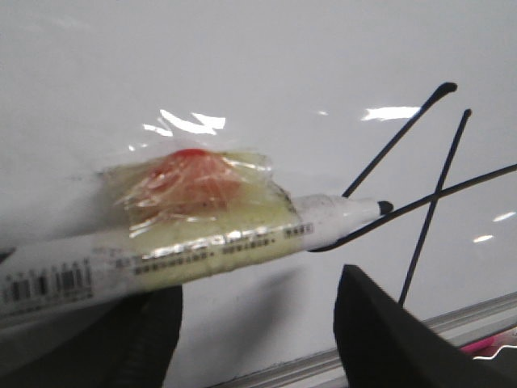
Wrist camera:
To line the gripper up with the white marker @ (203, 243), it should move 1.3 centimeters to the left and 2.4 centimeters up.
